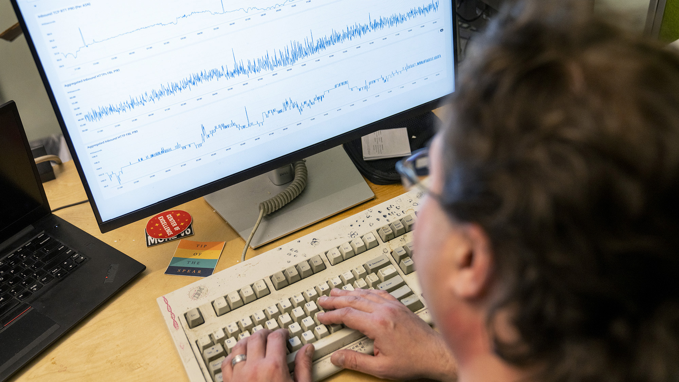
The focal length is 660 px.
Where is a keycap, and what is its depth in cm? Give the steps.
Pixel: (328, 344)
Opposite edges: (287, 362), (360, 331)
Size in the image = √((360 - 287)² + (362 - 331)²) = 79 px
Real size ≈ 9.5 cm
Distance = focal length × real size / size in the image = 660 × 9.5 / 79 = 79.4 cm
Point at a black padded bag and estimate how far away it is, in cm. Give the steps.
Pixel: (388, 165)
Opposite edges: (360, 172), (438, 119)
Size in the image = √((438 - 360)² + (172 - 119)²) = 94 px
Real size ≈ 15.3 cm
Distance = focal length × real size / size in the image = 660 × 15.3 / 94 = 107.4 cm
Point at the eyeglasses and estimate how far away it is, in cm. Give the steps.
Pixel: (415, 170)
Opposite edges: (410, 189), (419, 149)
Size in the image = √((419 - 410)² + (189 - 149)²) = 41 px
Real size ≈ 4.2 cm
Distance = focal length × real size / size in the image = 660 × 4.2 / 41 = 67.6 cm
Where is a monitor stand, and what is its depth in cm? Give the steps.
Pixel: (300, 211)
Opposite edges: (222, 217), (362, 179)
Size in the image = √((362 - 222)² + (217 - 179)²) = 145 px
Real size ≈ 22.1 cm
Distance = focal length × real size / size in the image = 660 × 22.1 / 145 = 100.6 cm
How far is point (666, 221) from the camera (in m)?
0.521
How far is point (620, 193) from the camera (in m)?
0.506
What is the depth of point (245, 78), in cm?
86.2
